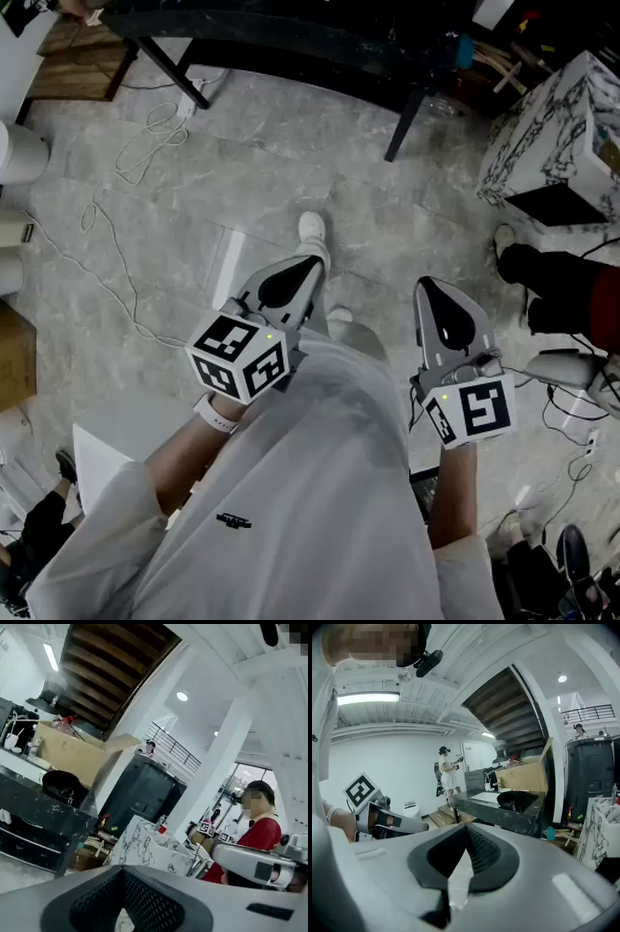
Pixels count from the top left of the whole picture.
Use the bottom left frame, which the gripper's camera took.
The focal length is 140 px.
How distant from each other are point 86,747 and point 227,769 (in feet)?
4.680

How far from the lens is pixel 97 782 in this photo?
1.411 metres

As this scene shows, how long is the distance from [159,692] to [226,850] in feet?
4.818

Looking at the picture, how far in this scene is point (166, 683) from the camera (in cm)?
130.3

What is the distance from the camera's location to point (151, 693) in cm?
155.7

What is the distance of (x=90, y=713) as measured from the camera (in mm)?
2577

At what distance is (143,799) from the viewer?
149.4 cm

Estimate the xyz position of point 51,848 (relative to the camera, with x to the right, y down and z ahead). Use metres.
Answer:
(-0.691, 0.475, 0.726)

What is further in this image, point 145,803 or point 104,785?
point 145,803

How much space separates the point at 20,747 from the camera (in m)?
0.708

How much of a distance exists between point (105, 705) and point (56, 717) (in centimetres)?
104.2

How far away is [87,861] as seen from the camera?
1075mm

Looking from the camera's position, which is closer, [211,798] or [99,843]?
[99,843]

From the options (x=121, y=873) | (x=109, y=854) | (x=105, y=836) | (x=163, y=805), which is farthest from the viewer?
(x=163, y=805)

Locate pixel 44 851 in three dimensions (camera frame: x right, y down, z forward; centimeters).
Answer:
(-70.8, 47.5, 67.5)

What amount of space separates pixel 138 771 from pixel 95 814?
895 millimetres

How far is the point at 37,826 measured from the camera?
787mm
